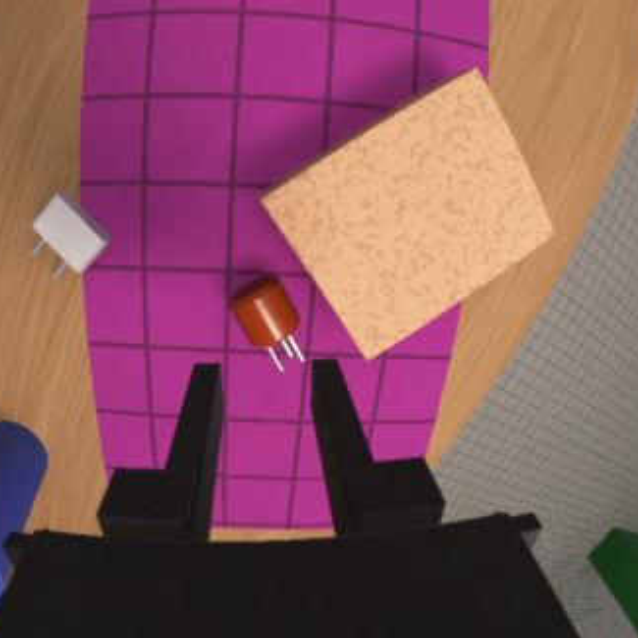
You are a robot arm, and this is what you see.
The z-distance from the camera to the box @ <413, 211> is 20.7 centimetres.
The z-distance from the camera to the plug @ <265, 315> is 22.7 centimetres.
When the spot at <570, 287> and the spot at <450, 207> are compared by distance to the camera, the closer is the spot at <450, 207>.
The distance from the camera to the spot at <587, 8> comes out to 21.7 centimetres.
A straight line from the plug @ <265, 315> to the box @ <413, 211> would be 8.9 centimetres long.
